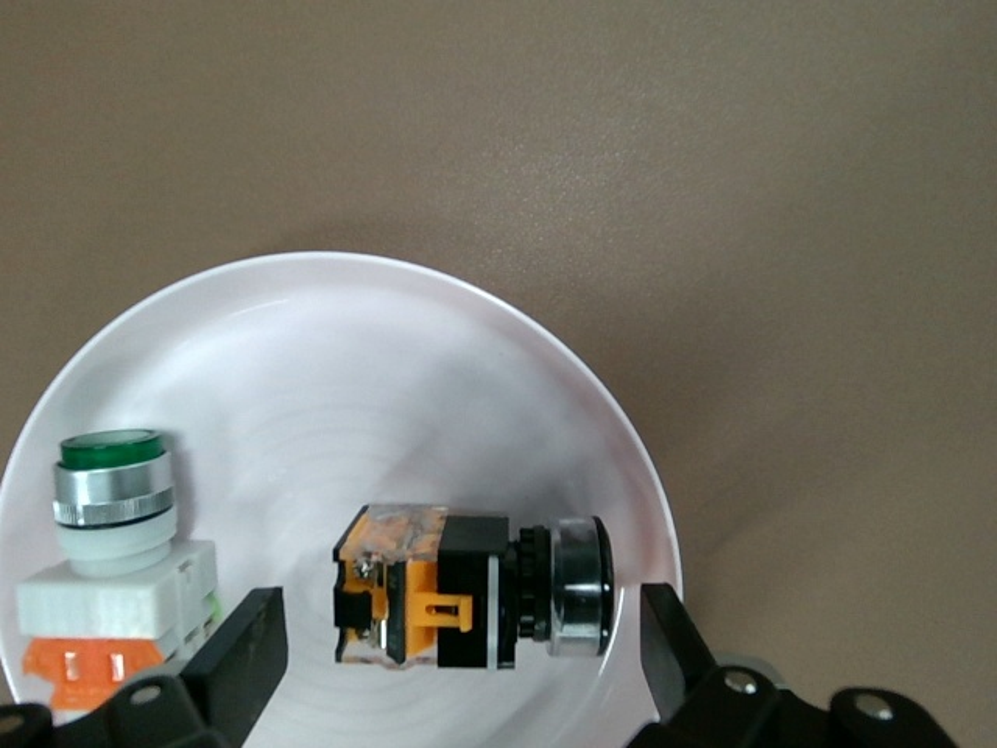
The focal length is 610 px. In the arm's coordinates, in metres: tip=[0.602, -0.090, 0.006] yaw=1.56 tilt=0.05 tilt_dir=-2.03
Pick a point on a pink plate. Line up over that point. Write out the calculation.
Pink plate: pixel (390, 359)
Going straight down, the gripper lands at: (462, 596)
Offset right in the image ≈ -0.020 m
Offset up in the image ≈ 0.065 m
Image right, in the arm's axes = (cos(yaw), sin(yaw)) = (cos(1.56), sin(1.56)) = (0.011, 1.000)
Image up, in the arm's axes = (-sin(yaw), cos(yaw)) = (-1.000, 0.011)
Move = offset right · image right + offset up · image up = -0.020 · (0.011, 1.000) + 0.065 · (-1.000, 0.011) = (-0.065, -0.019) m
New position = tip + move = (0.602, -0.090) + (-0.065, -0.019) = (0.537, -0.109) m
Distance to move = √((-0.065)² + (-0.019)²) = 0.068 m
Lined up before moving (within 0.02 m)? 0.068 ≥ 0.02, so no
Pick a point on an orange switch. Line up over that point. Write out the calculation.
Orange switch: pixel (468, 592)
Going straight down, the gripper lands at: (462, 596)
Offset right in the image ≈ 0.004 m
Offset up in the image ≈ 0.009 m
Image right, in the arm's axes = (cos(yaw), sin(yaw)) = (cos(1.56), sin(1.56)) = (0.011, 1.000)
Image up, in the arm's axes = (-sin(yaw), cos(yaw)) = (-1.000, 0.011)
Move = offset right · image right + offset up · image up = 0.004 · (0.011, 1.000) + 0.009 · (-1.000, 0.011) = (-0.009, 0.004) m
New position = tip + move = (0.602, -0.090) + (-0.009, 0.004) = (0.593, -0.086) m
Distance to move = √((-0.009)² + 0.004²) = 0.010 m
Lined up before moving (within 0.02 m)? 0.010 < 0.02, so yes
